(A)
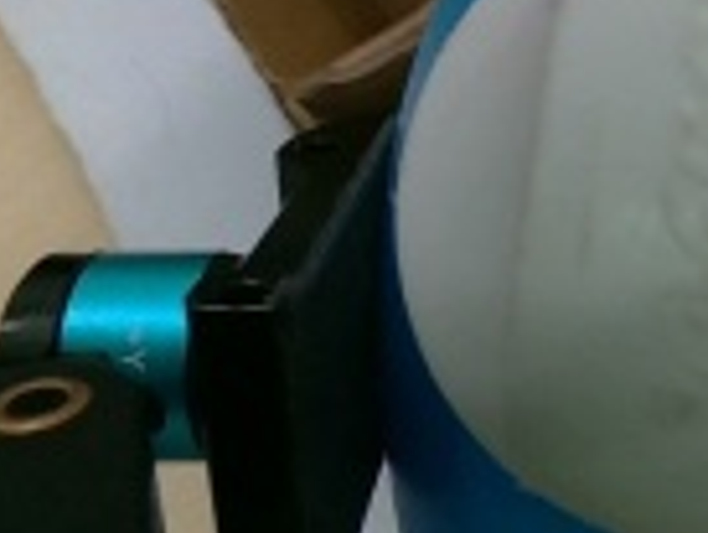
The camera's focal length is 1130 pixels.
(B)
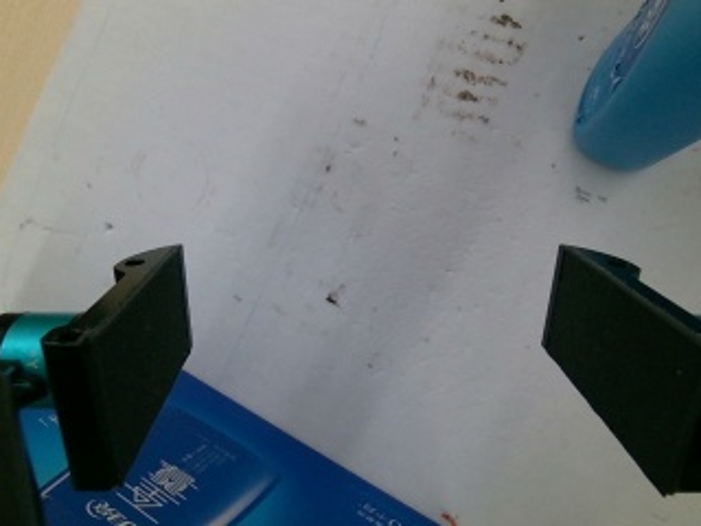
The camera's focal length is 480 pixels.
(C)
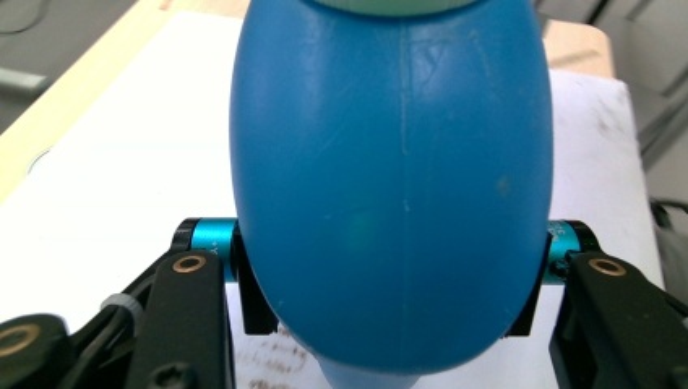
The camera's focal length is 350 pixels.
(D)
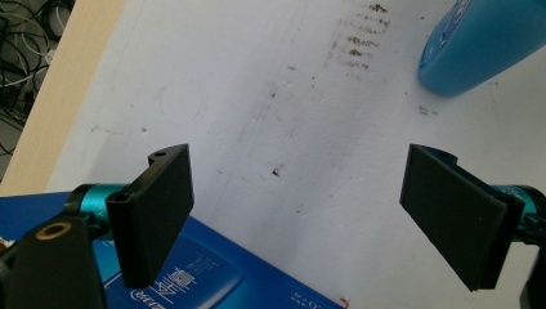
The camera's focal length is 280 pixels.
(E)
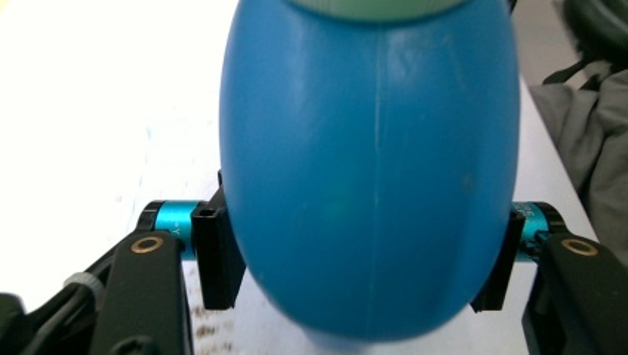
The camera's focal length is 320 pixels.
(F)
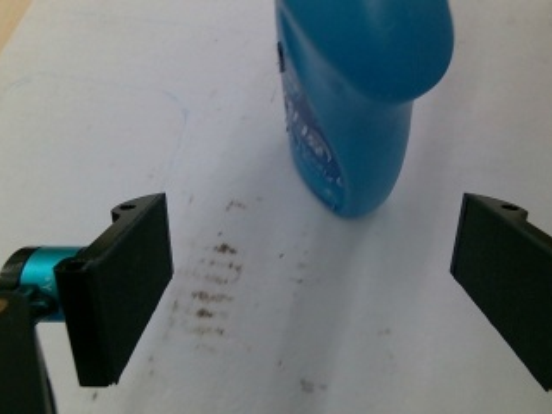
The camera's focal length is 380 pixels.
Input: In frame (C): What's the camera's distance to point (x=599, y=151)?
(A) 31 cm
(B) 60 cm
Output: A
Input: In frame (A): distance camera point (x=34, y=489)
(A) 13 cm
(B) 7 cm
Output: B
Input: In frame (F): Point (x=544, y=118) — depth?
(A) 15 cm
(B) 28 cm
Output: B
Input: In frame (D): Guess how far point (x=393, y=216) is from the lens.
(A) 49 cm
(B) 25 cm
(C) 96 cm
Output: B
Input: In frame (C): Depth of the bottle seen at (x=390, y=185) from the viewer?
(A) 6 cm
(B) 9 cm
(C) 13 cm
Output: A
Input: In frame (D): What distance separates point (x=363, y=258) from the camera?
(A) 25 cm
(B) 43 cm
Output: A
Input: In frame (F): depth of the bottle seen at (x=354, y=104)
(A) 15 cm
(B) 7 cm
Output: A
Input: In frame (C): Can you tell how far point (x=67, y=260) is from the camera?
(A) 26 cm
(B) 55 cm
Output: A
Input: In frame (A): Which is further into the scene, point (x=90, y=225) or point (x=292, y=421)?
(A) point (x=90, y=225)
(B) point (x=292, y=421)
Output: A
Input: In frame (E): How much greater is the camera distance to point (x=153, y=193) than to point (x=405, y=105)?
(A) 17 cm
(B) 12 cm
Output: A
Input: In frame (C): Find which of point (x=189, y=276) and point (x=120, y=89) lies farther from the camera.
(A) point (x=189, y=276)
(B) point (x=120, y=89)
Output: B
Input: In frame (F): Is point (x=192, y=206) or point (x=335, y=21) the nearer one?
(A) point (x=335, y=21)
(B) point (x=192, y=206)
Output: A
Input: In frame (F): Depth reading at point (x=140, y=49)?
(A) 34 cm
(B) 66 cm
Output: A
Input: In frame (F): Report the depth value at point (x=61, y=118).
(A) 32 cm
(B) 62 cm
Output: A
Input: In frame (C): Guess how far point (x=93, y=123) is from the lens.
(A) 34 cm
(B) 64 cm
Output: A
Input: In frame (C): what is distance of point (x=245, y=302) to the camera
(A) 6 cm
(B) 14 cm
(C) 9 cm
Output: C
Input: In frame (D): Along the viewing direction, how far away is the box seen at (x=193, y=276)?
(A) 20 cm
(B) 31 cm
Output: A
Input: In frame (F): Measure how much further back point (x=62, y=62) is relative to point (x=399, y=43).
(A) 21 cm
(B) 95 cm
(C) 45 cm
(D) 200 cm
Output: A
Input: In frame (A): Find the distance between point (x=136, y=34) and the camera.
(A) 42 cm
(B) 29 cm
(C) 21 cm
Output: A
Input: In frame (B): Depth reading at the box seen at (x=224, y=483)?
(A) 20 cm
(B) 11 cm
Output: A
